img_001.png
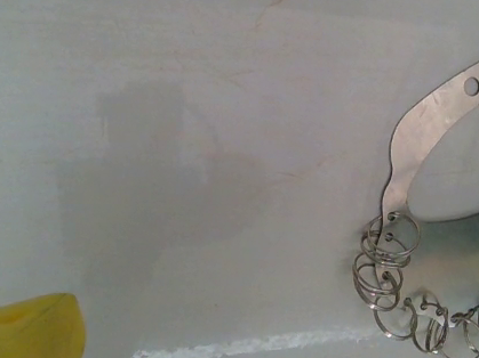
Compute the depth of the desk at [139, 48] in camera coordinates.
~0.175m

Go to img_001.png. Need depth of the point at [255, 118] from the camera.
~0.188m

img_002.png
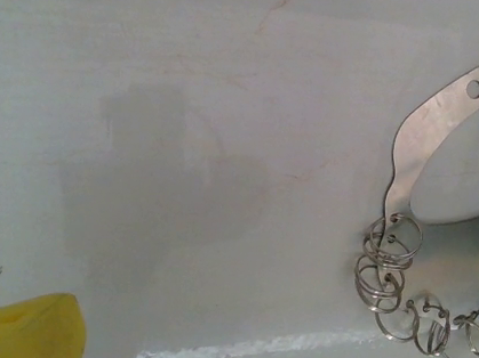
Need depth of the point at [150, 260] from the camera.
~0.189m

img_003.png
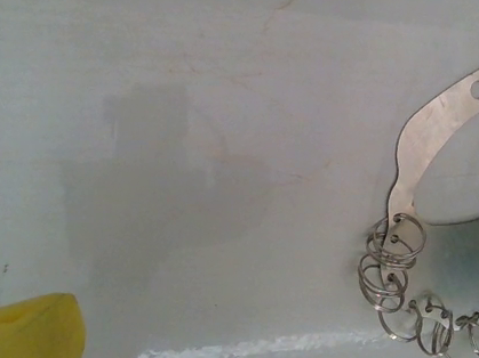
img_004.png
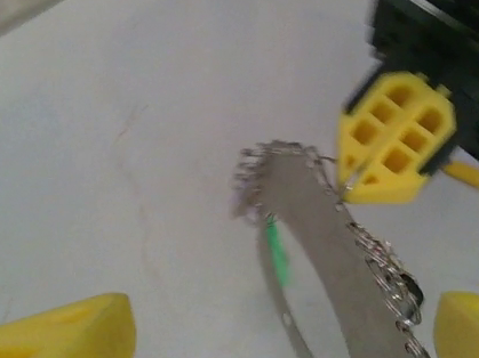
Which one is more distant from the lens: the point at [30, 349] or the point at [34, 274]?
the point at [34, 274]

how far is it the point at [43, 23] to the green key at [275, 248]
~0.425m

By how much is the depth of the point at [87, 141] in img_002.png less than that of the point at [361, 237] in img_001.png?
0.028m

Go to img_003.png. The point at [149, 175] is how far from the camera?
~0.184m

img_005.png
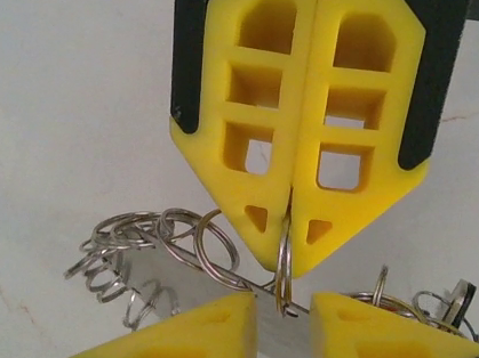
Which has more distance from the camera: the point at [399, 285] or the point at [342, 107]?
the point at [399, 285]

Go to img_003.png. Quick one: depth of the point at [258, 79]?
~0.186m

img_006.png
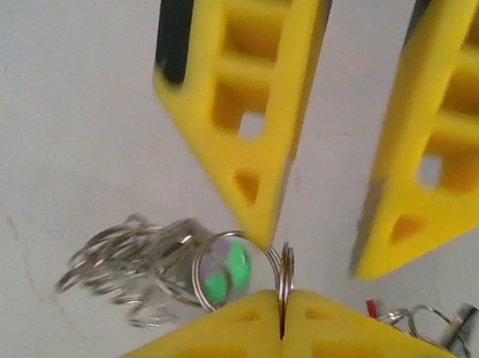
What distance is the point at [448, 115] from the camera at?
~0.071m

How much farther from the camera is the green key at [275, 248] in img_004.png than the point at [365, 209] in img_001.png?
0.168m

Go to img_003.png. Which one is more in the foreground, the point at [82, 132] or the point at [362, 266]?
the point at [82, 132]

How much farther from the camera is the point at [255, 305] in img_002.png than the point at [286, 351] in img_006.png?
0.132m

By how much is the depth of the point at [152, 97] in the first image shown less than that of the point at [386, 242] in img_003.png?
0.030m

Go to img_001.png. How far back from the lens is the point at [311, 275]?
~0.203m

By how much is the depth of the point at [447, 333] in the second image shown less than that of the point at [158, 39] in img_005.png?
0.100m

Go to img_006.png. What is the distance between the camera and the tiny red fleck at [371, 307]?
~0.215m

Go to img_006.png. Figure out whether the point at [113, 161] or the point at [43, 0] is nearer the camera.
the point at [113, 161]

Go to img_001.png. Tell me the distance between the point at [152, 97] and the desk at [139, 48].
~0.019m

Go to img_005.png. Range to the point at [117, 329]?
~0.241m

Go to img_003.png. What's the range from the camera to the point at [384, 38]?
~0.194m

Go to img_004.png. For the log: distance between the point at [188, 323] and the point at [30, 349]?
~0.276m

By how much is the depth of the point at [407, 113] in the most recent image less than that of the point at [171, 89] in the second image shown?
0.107m

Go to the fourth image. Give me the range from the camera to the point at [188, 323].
~0.341m

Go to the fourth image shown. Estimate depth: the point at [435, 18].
~0.196m

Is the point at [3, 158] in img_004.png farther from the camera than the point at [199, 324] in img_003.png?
yes

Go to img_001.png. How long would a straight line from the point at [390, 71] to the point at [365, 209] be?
~0.064m

